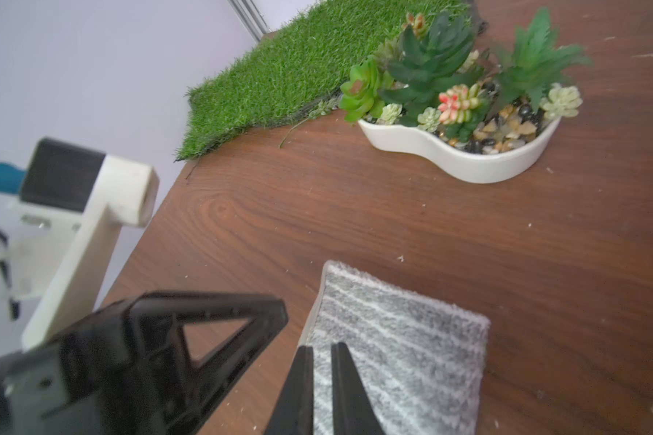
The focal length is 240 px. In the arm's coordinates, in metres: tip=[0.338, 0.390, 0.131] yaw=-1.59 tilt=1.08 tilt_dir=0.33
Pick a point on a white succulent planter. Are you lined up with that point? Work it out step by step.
White succulent planter: at (477, 168)
Going straight down, the gripper lands at: (387, 362)
Offset right in the picture ≈ 0.085 m
Offset up in the picture ≈ 0.115 m
Picture right, in the arm's axes = (cos(yaw), sin(yaw)) = (cos(-1.59), sin(-1.59)) = (-0.019, -1.000)
Picture up, in the arm's axes = (-sin(yaw), cos(yaw)) = (1.000, -0.019)
Move = offset right × picture right + offset up × picture up = 0.085 × (-0.019, -1.000) + 0.115 × (1.000, -0.019) = (0.113, -0.087) m
Target = tip + move = (0.338, 0.390) + (0.113, -0.087) = (0.451, 0.303) m
Distance to move = √(0.113² + (-0.087)²) = 0.143 m
Lined up (within 0.02 m)? 0.143 ≥ 0.02, so no
